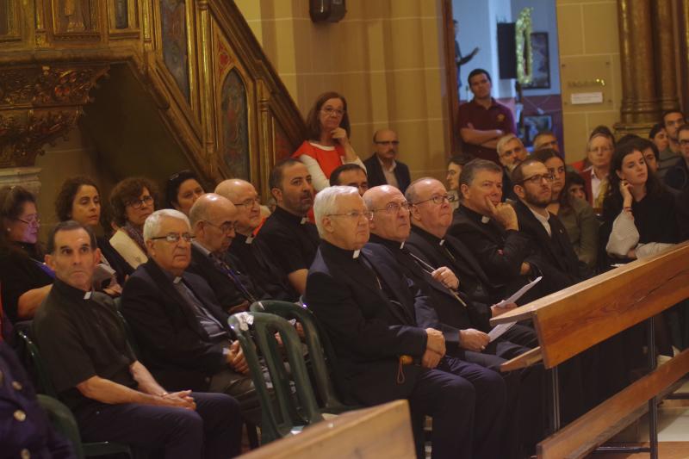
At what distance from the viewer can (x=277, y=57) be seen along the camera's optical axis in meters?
16.8

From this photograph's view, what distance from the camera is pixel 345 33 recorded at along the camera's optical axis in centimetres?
1817

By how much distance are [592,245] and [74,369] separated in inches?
236

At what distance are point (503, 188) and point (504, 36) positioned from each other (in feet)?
21.6

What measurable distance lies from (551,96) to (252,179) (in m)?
6.76

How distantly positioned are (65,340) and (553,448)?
1.91 meters

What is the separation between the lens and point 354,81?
18221mm

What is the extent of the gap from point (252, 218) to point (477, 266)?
3.94 ft

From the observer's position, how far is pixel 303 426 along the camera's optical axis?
8111 millimetres

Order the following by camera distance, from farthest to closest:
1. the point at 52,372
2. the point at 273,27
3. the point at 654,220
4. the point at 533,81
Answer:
the point at 533,81 > the point at 273,27 > the point at 654,220 > the point at 52,372

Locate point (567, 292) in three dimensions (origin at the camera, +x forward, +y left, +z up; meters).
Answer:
(8.40, -0.90, -0.25)

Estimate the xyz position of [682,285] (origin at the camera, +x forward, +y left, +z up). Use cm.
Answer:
(1002, -163, -27)

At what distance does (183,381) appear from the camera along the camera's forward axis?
8.65m

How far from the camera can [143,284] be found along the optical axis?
337 inches

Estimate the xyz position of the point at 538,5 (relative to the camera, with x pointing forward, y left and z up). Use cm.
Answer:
(2121, -198, 229)

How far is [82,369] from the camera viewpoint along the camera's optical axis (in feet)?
24.8

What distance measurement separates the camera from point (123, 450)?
25.4ft

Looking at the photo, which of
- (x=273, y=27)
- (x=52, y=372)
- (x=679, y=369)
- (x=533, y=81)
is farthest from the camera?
(x=533, y=81)

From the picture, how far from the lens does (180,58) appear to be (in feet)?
44.0

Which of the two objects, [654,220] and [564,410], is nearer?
[564,410]

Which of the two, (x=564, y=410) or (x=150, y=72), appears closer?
(x=564, y=410)

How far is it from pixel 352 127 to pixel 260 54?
3685 mm

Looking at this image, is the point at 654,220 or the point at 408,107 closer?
the point at 654,220
